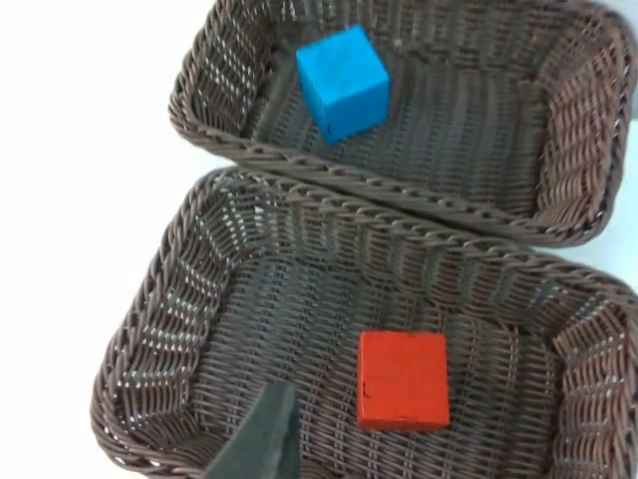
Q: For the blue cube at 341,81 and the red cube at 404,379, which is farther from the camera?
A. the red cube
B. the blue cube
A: B
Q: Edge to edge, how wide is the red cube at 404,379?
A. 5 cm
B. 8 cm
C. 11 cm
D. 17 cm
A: A
